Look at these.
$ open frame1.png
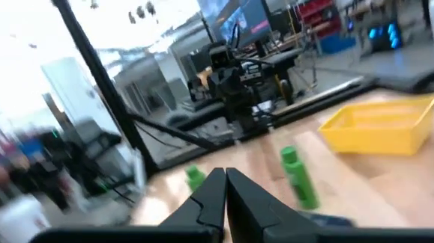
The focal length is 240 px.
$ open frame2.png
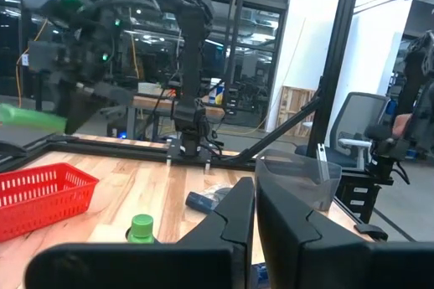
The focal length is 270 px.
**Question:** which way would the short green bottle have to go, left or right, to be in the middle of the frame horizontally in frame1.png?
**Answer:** left

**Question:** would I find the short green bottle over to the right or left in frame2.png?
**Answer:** left

